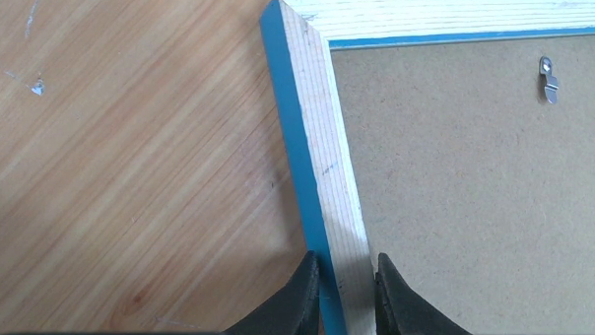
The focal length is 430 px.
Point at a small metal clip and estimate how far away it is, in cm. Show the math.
Position in the image: (550, 86)
Endpoints: (544, 56), (554, 102)
Size in pixels = √((554 − 544)² + (102 − 56)²) = 47 px
Real size ≈ 2.2 cm
Depth = focal length × real size ÷ size in pixels = 430 × 2.2 ÷ 47 = 20.1 cm
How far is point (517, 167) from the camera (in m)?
0.19
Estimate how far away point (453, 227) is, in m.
0.17
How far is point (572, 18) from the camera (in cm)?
19.8
